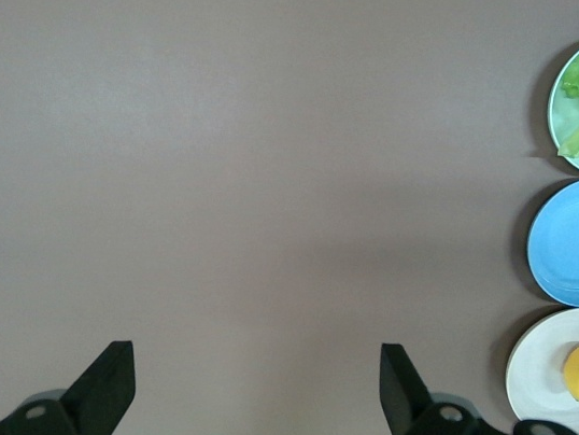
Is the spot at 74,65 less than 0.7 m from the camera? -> Yes.
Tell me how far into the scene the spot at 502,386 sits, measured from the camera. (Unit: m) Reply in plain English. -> The scene depth at the spot at 502,386 is 0.683 m.
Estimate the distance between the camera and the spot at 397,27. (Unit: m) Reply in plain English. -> The spot at 397,27 appears at a camera distance of 0.575 m.
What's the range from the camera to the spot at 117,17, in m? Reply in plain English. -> The range from the camera to the spot at 117,17 is 0.559 m.
